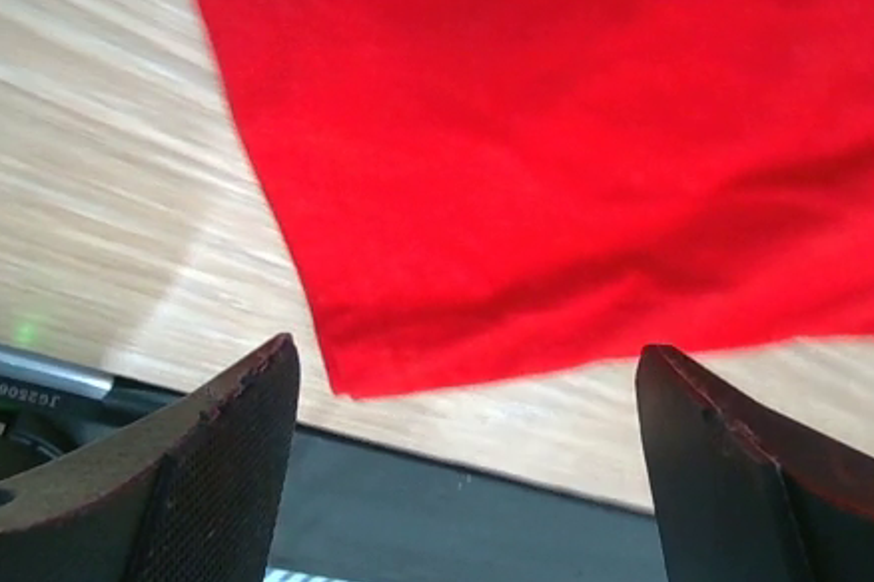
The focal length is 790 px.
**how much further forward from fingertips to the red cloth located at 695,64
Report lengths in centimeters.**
Approx. 9.4 centimeters.

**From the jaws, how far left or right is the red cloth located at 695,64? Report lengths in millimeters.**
About 59 millimeters to the right, I think.

